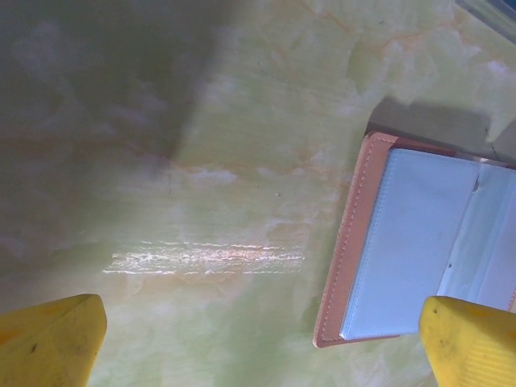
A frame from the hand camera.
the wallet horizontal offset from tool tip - right 8 cm
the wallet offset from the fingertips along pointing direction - 6 cm
